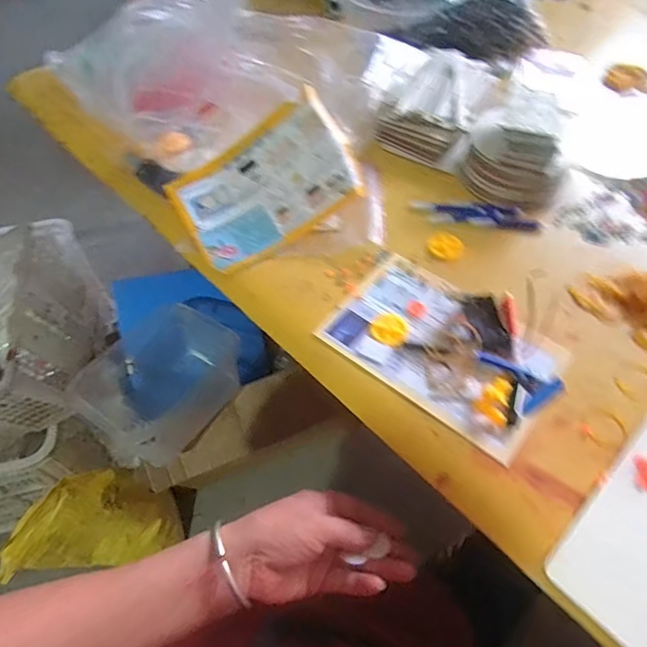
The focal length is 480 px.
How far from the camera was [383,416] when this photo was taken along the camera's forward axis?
0.431 m

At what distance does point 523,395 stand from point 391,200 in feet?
0.885

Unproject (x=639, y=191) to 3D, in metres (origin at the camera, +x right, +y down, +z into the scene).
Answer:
(0.379, -0.159, 0.581)

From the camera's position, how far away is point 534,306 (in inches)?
19.33

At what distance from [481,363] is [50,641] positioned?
15.33 inches

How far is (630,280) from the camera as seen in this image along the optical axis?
50.0 centimetres

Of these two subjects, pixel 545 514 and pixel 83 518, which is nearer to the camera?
pixel 545 514

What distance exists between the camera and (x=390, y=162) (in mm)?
621

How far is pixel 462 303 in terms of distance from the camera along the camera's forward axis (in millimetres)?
489

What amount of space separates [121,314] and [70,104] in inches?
13.88

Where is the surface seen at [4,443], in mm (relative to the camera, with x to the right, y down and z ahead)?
(-568, 214, 863)

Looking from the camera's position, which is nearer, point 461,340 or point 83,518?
point 461,340

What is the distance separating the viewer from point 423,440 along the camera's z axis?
420 millimetres

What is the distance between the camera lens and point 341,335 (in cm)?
47.6

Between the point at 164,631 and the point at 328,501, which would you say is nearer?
the point at 164,631

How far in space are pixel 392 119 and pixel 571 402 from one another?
0.401 metres

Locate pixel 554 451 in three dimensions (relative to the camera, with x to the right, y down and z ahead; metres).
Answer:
(0.194, 0.108, 0.407)

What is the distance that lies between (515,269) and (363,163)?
0.230 m

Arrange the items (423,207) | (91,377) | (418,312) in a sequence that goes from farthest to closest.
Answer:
(91,377) > (423,207) > (418,312)

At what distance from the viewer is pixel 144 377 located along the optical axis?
90.1cm

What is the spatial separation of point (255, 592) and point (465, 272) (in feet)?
1.188

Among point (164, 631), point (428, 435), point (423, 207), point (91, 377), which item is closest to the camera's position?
point (164, 631)

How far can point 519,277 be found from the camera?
512 millimetres
